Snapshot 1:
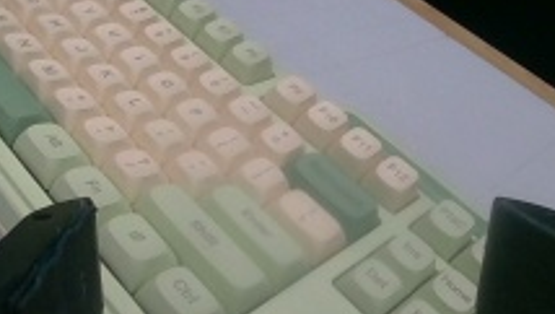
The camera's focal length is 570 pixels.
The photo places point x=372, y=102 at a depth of 13.5 inches.
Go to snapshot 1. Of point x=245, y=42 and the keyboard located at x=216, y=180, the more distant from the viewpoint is point x=245, y=42.
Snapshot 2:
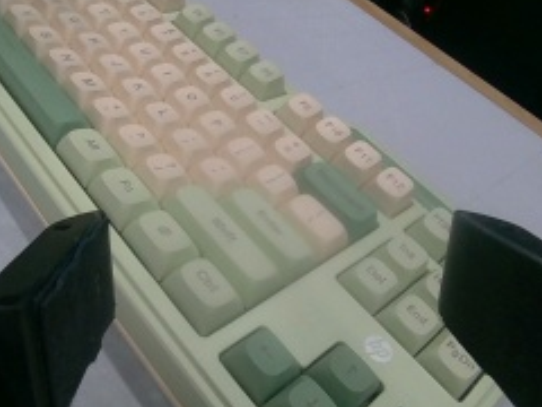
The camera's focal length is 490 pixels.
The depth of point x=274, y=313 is 6.3 inches.
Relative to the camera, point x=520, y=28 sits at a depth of 65.2 inches.
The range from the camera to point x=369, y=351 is 6.4 inches.
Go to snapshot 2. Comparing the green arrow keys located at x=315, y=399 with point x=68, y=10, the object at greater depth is point x=68, y=10.
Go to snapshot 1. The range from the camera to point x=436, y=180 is 9.5 inches.
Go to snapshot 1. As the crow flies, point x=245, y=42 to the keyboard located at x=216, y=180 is 3.4 inches.
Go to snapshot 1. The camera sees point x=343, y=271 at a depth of 7.4 inches.
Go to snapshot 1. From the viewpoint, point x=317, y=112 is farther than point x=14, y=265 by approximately 6.4 inches.
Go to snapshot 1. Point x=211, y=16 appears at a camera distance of 10.6 inches.
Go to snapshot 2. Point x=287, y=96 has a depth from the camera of 10.0 inches.
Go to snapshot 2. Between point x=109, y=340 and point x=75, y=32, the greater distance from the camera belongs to point x=75, y=32.
